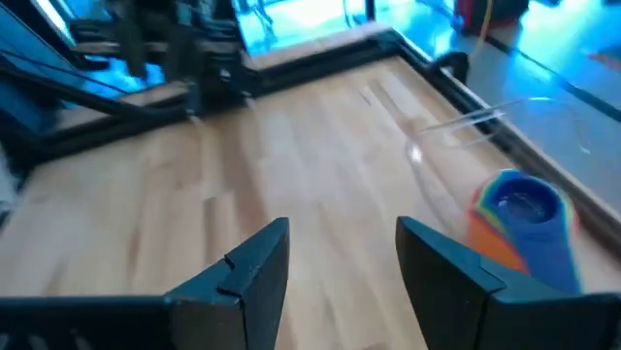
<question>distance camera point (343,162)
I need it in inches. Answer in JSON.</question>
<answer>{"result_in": 17.9}</answer>
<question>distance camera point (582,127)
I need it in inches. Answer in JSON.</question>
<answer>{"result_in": 68.0}</answer>
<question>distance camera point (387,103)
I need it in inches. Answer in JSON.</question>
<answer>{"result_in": 20.9}</answer>
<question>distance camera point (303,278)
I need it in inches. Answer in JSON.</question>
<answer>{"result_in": 13.6}</answer>
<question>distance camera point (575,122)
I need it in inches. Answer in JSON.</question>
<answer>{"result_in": 69.4}</answer>
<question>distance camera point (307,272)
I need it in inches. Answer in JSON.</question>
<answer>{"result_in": 13.7}</answer>
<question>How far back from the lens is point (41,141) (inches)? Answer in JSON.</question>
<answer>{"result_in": 23.2}</answer>
